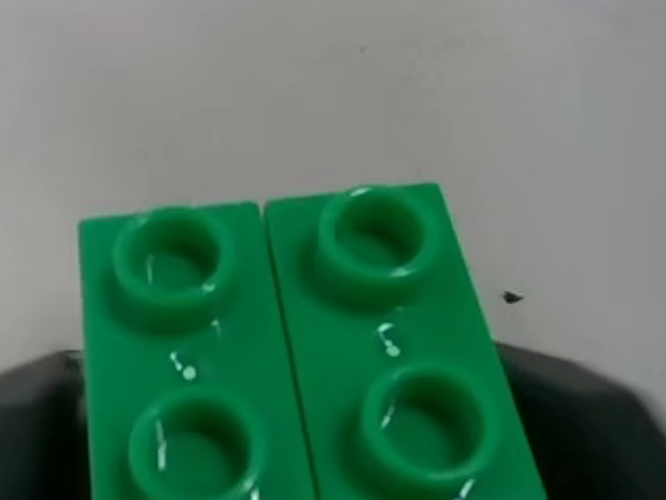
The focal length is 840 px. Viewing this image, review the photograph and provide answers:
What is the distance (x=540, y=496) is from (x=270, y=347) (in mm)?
26

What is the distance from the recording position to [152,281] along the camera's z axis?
8.0cm

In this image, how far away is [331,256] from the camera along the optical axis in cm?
7.9

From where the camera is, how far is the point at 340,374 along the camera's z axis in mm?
75

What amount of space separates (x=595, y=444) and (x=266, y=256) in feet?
0.114

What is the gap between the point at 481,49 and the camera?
0.468 ft

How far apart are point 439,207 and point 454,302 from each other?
0.011 m

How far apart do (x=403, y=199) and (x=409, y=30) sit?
0.223ft

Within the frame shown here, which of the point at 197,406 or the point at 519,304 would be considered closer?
the point at 197,406

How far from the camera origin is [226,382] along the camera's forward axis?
2.89 inches

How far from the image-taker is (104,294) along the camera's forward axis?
0.078 metres

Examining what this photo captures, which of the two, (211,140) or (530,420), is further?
(211,140)

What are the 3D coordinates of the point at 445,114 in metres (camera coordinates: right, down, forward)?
(0.017, -0.020, 0.134)

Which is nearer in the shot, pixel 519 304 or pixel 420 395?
pixel 420 395

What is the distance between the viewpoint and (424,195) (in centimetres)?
8.7

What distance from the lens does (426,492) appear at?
6.7 centimetres

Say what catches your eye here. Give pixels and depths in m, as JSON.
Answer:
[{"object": "green cube", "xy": [312, 410], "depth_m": 0.073}]

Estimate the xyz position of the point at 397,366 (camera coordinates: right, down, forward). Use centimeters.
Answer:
(0.5, 1.0, 7.3)
